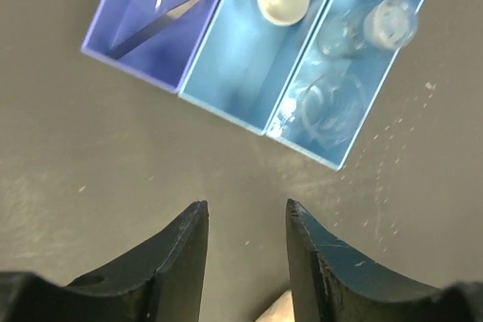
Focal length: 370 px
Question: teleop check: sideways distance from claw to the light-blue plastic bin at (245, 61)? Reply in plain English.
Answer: It's 0.001 m to the left.

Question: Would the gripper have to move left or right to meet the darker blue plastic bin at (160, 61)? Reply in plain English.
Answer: That's left.

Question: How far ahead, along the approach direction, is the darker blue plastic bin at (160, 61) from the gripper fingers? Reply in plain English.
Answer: The darker blue plastic bin at (160, 61): 0.204 m.

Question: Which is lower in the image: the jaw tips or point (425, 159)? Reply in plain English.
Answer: In the image, the jaw tips appear lower than point (425, 159).

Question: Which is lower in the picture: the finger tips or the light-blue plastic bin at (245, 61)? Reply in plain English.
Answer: The finger tips are lower in the picture.

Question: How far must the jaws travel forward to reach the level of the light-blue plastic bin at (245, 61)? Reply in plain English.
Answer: Around 0.221 m to go.

